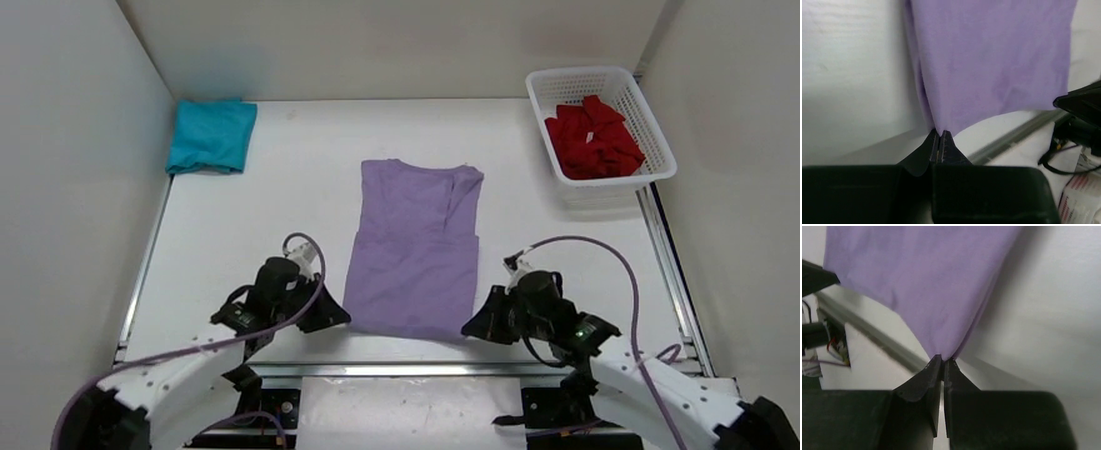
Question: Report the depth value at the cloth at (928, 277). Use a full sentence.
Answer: By my estimate, the cloth at (928, 277) is 179 millimeters from the camera.

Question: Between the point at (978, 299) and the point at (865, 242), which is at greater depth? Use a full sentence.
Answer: Comparing the point at (978, 299) with the point at (865, 242), the object at greater depth is the point at (865, 242).

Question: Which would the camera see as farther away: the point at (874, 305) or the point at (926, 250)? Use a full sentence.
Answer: Checking the point at (874, 305) against the point at (926, 250), the farther from the camera turns out to be the point at (874, 305).

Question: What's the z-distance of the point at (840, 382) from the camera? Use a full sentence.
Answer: Seen from the camera, the point at (840, 382) lies at a depth of 557 millimeters.

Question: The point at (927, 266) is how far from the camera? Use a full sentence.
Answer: Relative to the camera, the point at (927, 266) sits at a depth of 177 millimeters.

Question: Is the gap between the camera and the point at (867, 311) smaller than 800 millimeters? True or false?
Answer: True

